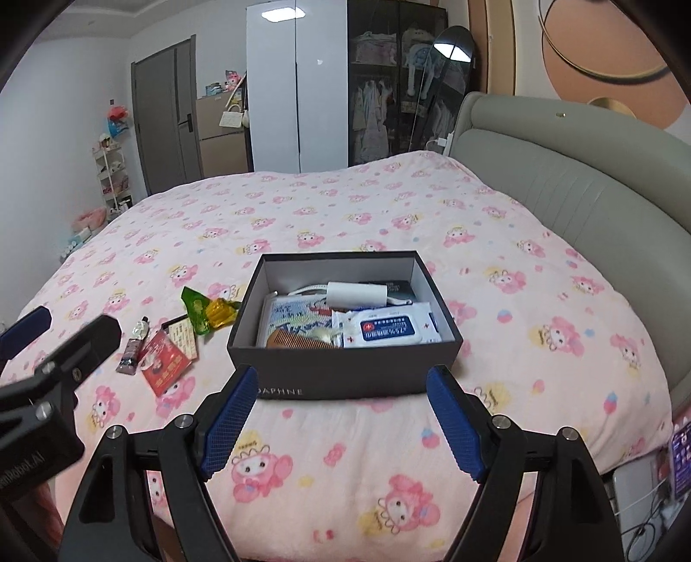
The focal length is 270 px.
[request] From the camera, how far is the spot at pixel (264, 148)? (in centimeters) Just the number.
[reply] 183.3
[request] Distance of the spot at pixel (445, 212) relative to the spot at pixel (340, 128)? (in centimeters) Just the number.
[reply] 148.4
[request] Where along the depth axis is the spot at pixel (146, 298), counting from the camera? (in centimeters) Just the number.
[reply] 52.0
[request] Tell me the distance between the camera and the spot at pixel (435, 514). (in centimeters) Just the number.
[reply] 21.8
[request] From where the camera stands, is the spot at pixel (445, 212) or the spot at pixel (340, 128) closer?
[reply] spot at pixel (445, 212)
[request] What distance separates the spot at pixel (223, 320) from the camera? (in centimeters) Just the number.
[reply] 46.9
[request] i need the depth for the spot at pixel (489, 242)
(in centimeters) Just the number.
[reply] 59.0
